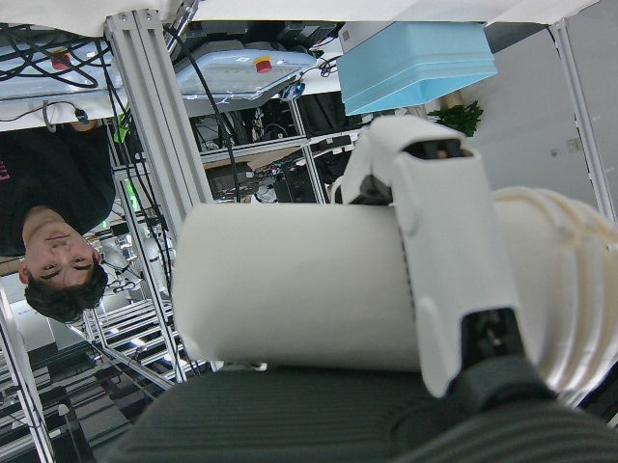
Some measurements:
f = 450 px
- What's farther from the viewpoint: the point at <560, 239> or the point at <107, 196>?
- the point at <107, 196>
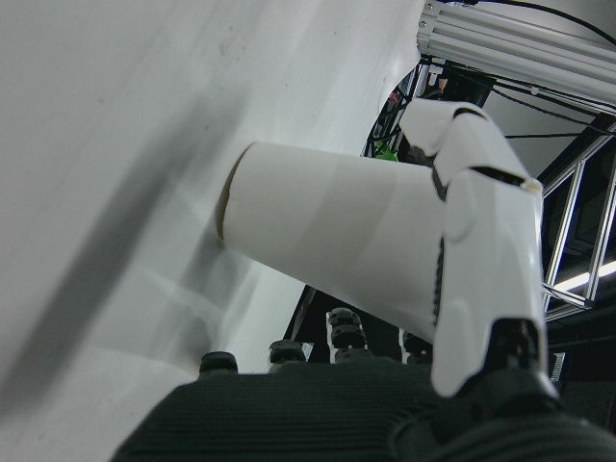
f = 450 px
- What's farther from the viewpoint: the point at <295, 157> or the point at <455, 180>?
- the point at <295, 157>
